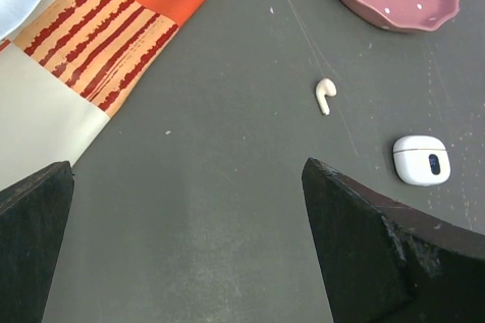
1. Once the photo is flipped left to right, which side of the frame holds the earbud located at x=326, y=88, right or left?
Left.
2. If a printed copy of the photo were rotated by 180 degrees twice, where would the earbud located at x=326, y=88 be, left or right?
Right.
